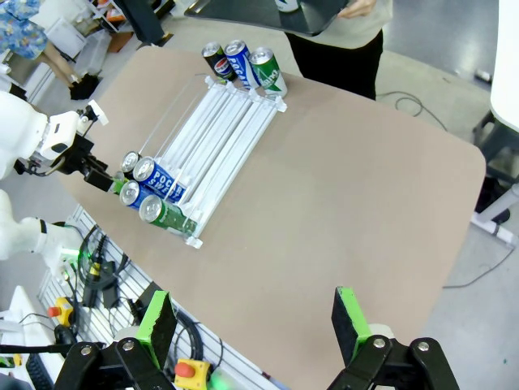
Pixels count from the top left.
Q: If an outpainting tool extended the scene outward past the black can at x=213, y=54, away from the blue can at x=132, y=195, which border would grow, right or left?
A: right
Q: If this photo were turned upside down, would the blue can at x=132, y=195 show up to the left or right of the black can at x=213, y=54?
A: right
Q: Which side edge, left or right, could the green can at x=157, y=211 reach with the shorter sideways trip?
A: left
